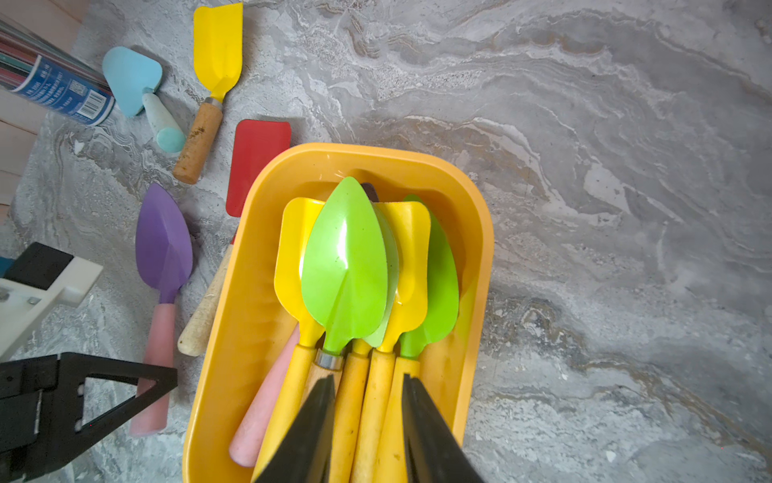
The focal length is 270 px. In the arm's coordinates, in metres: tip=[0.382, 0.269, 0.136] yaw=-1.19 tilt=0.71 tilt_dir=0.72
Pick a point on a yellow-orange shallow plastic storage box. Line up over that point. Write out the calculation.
Yellow-orange shallow plastic storage box: at (246, 292)
Spot straight below the gripper: (412, 345)
Error right in the image ≈ -0.115 m
Error up in the image ≈ 0.033 m
Image right, in the arm's axes = (cos(yaw), sin(yaw)) = (cos(-1.19), sin(-1.19)) = (0.372, -0.928)
Image up, in the arm's axes = (-sin(yaw), cos(yaw)) = (0.928, 0.372)
Move = error right · image right + error up · image up = -0.115 · (0.372, -0.928) + 0.033 · (0.928, 0.372) = (-0.012, 0.119) m
New position = tip + move = (0.382, 0.269) + (-0.012, 0.119) = (0.370, 0.388) m
Length of the move = √((-0.012)² + 0.119²) = 0.120 m
Already lined up (within 0.02 m)? 0.120 ≥ 0.02, so no
